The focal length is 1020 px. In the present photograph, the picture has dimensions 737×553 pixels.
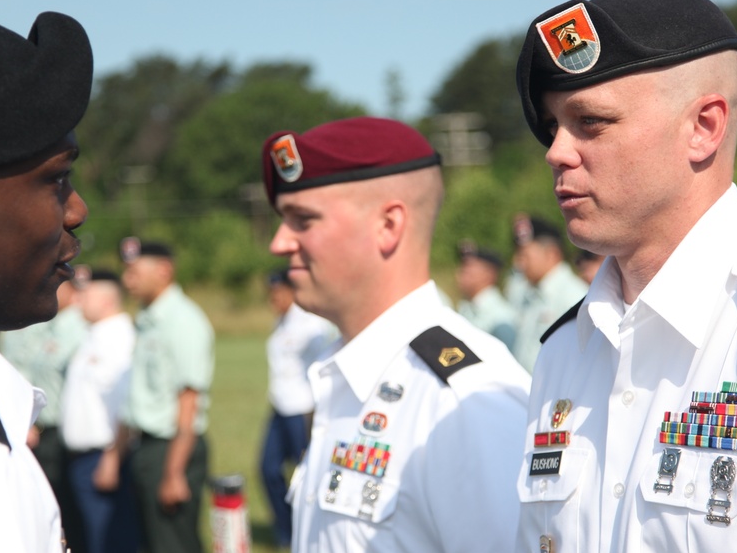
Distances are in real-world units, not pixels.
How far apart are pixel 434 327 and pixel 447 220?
43719 mm

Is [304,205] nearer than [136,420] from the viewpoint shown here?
Yes

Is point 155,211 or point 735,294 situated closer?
point 735,294

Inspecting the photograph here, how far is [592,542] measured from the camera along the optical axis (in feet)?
6.33

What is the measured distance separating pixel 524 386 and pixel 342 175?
83 centimetres

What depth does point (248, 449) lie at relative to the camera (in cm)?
1336

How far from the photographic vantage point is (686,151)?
194 centimetres

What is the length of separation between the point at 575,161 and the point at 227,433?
43.3 ft

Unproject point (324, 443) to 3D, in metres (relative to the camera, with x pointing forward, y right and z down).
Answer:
(2.86, -0.12, 0.47)

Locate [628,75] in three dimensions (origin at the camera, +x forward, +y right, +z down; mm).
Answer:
(1919, 483, -373)

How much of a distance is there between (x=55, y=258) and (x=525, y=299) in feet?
26.6

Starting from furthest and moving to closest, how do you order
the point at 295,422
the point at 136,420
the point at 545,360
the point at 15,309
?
1. the point at 295,422
2. the point at 136,420
3. the point at 545,360
4. the point at 15,309

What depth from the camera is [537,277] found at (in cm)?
929

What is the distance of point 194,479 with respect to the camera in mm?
6742

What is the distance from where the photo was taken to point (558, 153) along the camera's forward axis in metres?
2.02

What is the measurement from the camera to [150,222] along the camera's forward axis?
72.9 meters

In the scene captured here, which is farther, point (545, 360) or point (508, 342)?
point (508, 342)

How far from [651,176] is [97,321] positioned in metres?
6.32

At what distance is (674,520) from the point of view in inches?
70.0

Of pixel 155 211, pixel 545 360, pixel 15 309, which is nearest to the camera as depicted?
pixel 15 309

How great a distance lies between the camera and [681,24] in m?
1.92

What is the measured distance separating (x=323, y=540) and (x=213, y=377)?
68.4ft

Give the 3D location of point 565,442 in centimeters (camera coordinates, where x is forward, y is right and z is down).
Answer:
(209, 40, 34)
